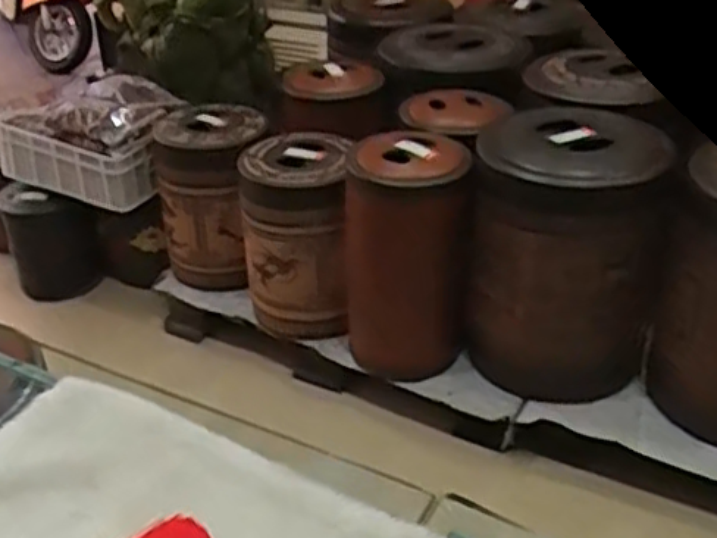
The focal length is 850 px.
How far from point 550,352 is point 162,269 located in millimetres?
1157

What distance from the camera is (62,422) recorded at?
2.209 ft

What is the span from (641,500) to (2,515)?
1.443 m

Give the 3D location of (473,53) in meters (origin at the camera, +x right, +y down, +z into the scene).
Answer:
(0.293, -0.547, 2.178)

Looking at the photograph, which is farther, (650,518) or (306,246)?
(306,246)

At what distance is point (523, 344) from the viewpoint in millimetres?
1760

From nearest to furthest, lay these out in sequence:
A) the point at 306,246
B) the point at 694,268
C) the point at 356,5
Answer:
the point at 694,268 < the point at 306,246 < the point at 356,5

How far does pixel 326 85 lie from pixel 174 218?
1.683 ft

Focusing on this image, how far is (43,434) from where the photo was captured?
0.660 meters

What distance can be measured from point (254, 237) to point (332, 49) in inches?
37.87

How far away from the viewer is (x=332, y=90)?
2.128 m

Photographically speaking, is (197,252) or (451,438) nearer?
(451,438)

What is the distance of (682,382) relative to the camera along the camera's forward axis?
1.706 metres

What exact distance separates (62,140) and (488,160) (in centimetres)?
119.4

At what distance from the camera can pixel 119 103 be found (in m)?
2.236

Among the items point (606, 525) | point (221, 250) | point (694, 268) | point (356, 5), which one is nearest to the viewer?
point (694, 268)

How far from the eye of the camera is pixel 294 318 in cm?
202.8

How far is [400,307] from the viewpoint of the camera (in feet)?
6.160

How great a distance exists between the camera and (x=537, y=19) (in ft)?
8.003

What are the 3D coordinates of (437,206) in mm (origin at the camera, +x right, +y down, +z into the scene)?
(158, -126, 1725)

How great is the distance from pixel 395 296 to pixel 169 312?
747 mm

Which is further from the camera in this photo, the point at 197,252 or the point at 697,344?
the point at 197,252

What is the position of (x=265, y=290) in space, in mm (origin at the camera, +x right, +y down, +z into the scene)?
(-223, 51, 2030)
